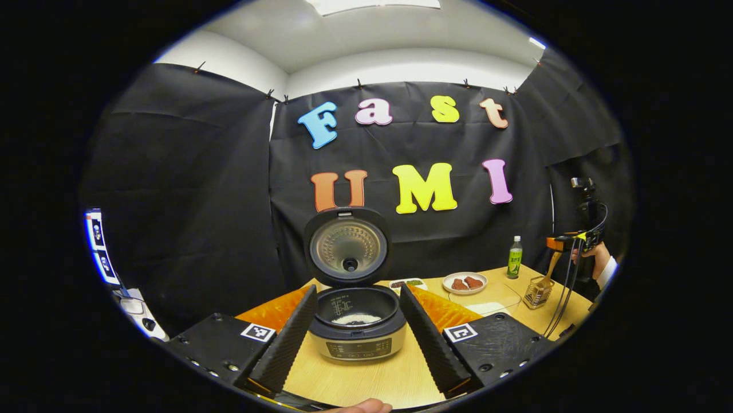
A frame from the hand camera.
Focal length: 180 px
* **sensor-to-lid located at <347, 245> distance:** 43.8 cm
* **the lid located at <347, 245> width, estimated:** 20.9 cm
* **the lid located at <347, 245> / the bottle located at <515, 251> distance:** 64.4 cm
